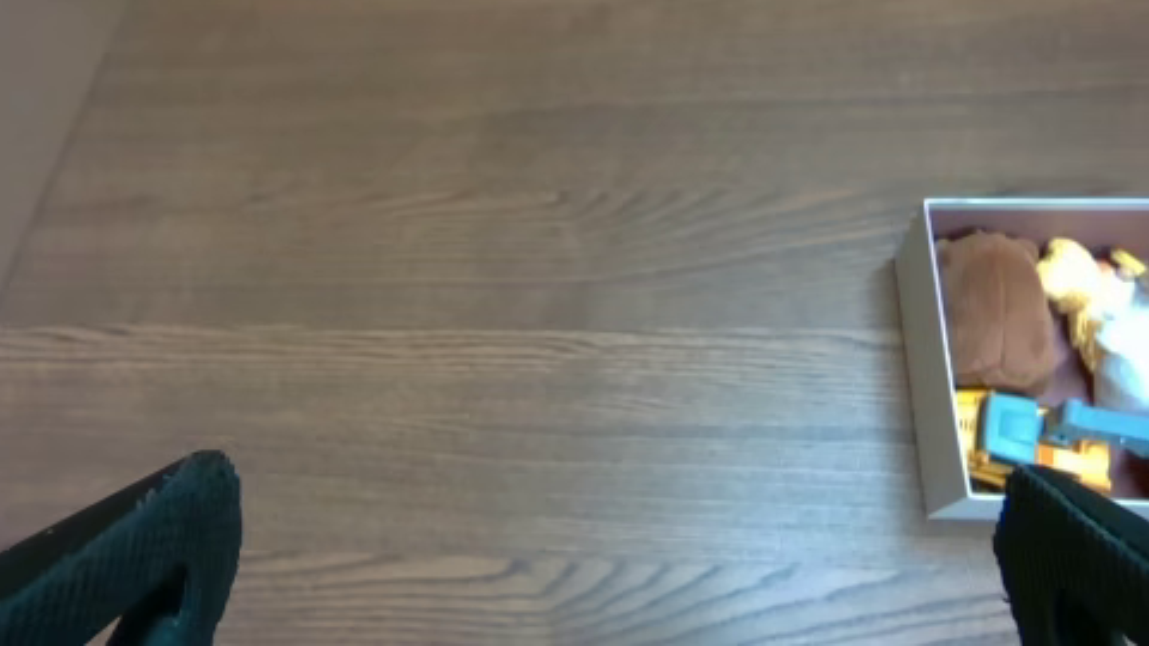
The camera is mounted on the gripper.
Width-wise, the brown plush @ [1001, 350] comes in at 0.063m.
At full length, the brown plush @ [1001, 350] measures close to 0.103m.
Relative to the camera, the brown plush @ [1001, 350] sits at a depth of 0.480m.
